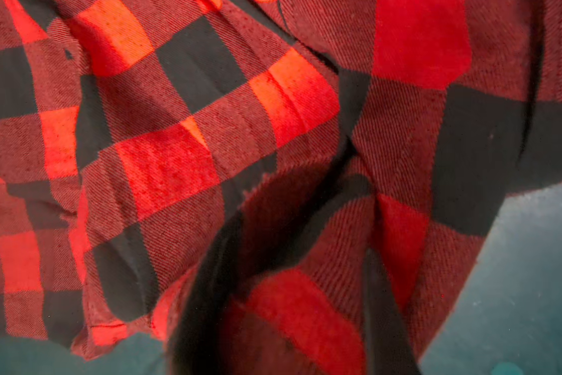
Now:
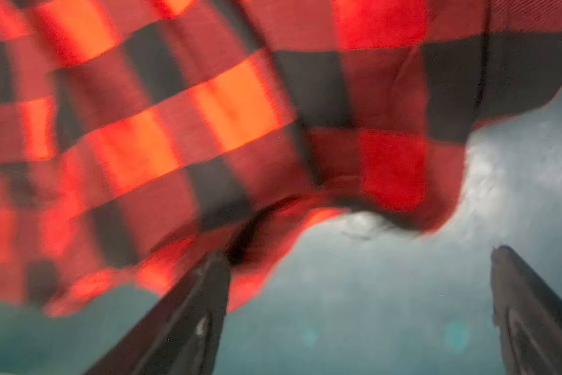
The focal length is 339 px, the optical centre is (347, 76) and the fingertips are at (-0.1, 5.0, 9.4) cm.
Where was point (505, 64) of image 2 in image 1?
[544, 136]
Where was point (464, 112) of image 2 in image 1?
[492, 192]
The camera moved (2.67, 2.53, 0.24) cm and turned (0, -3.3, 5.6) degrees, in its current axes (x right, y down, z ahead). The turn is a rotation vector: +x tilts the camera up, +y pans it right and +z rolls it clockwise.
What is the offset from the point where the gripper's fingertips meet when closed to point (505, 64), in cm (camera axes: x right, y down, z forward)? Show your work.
Match in image 1: (544, 136)
Lens distortion: small, but non-square pixels can throw off triangulation
Estimated depth ~ 13.7 cm
Right of the camera = (x - centre x) * depth / focal length = (505 - 347) * 13.7 / 339 = 6.4 cm
Down from the camera = (y - centre y) * depth / focal length = (64 - 76) * 13.7 / 339 = -0.5 cm
Offset = (right, down, depth) - fingertips = (6.4, -0.5, 13.7) - (-0.1, 5.0, 9.4) = (6.5, -5.5, 4.3) cm
If I closed now, would that point be between the fingertips? no
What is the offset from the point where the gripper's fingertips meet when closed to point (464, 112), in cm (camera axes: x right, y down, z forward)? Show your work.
Match in image 1: (492, 192)
Lens distortion: small, but non-square pixels can throw off triangulation
Estimated depth ~ 14.1 cm
Right of the camera = (x - centre x) * depth / focal length = (464 - 347) * 14.1 / 339 = 4.9 cm
Down from the camera = (y - centre y) * depth / focal length = (112 - 76) * 14.1 / 339 = 1.5 cm
Offset = (right, down, depth) - fingertips = (4.9, 1.5, 14.1) - (-0.1, 5.0, 9.4) = (5.0, -3.5, 4.7) cm
If I closed now, would that point be between the fingertips? no
